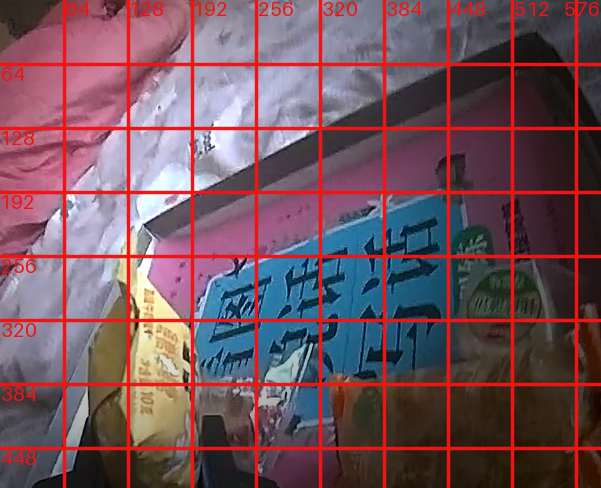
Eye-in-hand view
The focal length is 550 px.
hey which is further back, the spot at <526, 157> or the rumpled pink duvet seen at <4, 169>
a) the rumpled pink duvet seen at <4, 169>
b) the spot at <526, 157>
a) the rumpled pink duvet seen at <4, 169>

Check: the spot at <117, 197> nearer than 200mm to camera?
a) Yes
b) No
b) No

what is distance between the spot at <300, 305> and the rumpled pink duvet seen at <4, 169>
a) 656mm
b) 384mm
a) 656mm

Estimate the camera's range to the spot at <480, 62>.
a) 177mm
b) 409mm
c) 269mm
c) 269mm

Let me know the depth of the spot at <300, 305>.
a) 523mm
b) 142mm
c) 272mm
c) 272mm

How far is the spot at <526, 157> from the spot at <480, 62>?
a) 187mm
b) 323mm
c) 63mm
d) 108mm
c) 63mm

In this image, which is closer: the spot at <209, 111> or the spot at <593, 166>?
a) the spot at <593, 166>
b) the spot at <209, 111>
a) the spot at <593, 166>

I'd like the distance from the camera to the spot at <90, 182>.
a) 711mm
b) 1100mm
a) 711mm

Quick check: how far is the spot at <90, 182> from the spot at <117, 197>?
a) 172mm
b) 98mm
a) 172mm

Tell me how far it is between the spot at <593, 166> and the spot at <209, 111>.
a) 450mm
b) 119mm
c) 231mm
a) 450mm

